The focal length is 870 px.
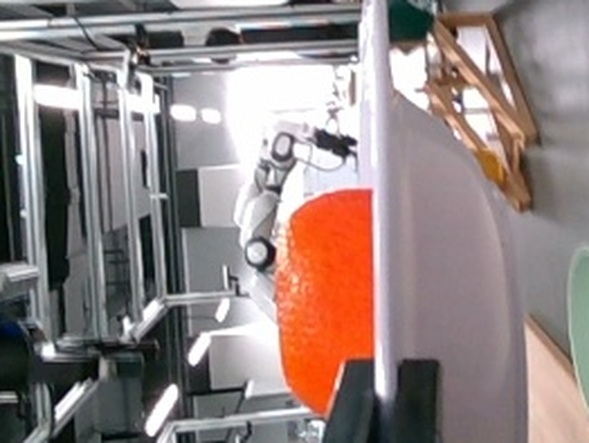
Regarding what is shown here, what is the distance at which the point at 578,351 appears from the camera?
0.681 metres

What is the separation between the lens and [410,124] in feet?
0.618

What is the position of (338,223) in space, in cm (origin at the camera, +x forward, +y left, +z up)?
(22.3, -1.1, 0.0)

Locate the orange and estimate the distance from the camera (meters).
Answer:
[322,293], 0.217 meters

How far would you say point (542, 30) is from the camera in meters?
0.907

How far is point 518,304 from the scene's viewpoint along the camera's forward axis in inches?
7.19

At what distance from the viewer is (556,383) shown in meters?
0.924

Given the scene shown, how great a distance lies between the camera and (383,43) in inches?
7.69

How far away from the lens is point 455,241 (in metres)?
0.180

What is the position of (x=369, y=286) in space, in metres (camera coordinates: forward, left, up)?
(0.209, -0.018, -0.015)

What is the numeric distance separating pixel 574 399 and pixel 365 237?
0.706 meters

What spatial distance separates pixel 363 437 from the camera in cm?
13.8
